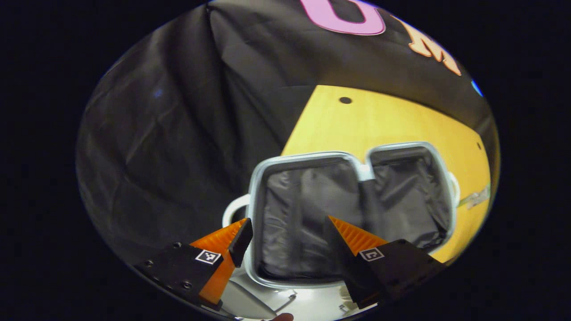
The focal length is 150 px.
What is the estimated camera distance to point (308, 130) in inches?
17.45

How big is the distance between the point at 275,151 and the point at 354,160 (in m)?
0.743

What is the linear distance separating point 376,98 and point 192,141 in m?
0.811

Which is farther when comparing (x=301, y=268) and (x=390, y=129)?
(x=390, y=129)

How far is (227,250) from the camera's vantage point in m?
0.076

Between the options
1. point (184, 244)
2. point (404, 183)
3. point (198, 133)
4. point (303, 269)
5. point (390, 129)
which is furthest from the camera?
point (198, 133)

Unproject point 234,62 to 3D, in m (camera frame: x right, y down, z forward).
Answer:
(-0.237, -0.541, 0.482)

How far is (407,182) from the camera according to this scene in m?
0.259

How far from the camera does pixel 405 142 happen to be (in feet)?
0.847

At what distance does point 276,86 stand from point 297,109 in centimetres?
19.7

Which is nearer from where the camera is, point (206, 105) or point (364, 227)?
point (364, 227)

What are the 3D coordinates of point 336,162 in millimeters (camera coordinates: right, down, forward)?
(110, -2, 295)

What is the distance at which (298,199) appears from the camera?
279mm

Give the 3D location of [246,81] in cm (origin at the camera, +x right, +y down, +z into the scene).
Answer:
(-19.6, -47.0, 59.5)

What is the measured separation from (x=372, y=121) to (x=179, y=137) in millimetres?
705

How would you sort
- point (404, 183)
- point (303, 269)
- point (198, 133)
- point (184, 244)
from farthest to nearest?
point (198, 133), point (404, 183), point (303, 269), point (184, 244)

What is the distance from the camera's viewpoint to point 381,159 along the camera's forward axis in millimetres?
286

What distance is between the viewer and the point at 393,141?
349mm

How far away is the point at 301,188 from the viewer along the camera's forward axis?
0.290 meters

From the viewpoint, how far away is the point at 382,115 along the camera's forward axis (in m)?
0.417

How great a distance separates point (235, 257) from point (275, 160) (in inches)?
9.59

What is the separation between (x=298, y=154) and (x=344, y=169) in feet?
0.343

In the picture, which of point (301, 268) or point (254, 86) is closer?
point (301, 268)
